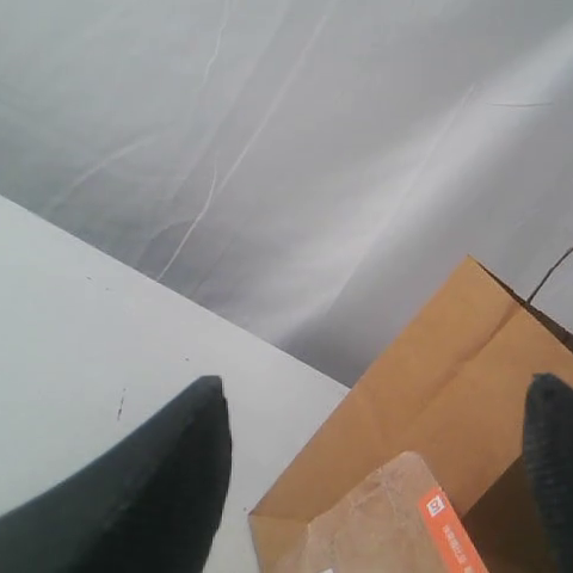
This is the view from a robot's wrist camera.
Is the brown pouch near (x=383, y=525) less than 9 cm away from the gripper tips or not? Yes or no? No
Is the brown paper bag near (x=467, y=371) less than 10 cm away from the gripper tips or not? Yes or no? No
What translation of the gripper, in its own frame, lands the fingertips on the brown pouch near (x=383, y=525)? 0.6 cm right, 16.0 cm down, 13.3 cm forward
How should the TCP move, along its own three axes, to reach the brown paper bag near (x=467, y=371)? 5.9 cm right, 12.2 cm down, 21.8 cm forward
